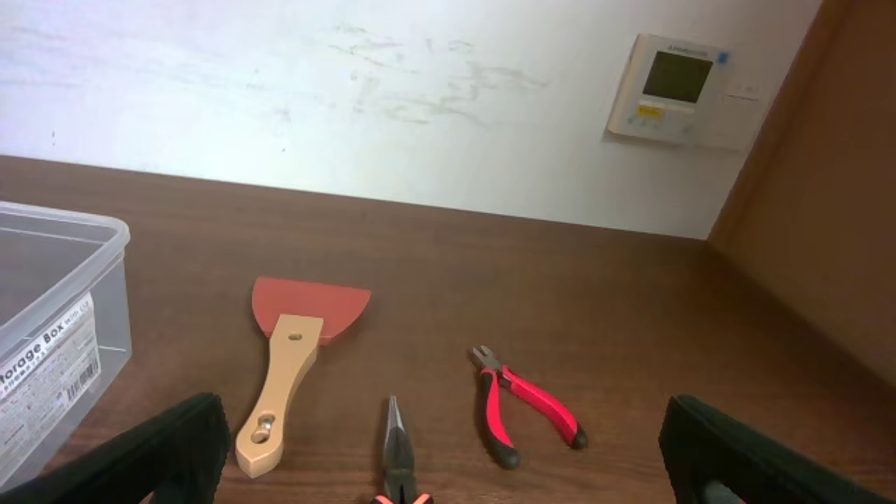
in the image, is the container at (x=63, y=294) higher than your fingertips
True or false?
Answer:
true
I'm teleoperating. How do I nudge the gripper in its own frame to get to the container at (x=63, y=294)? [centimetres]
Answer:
left: 19, down: 4, forward: 12
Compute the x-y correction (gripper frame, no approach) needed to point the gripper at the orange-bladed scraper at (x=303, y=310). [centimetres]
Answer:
left: 12, down: 13
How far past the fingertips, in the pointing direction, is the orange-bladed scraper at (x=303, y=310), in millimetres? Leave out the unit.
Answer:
247
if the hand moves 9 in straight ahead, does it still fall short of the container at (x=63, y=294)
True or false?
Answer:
false
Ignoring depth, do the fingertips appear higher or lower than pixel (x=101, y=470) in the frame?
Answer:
higher
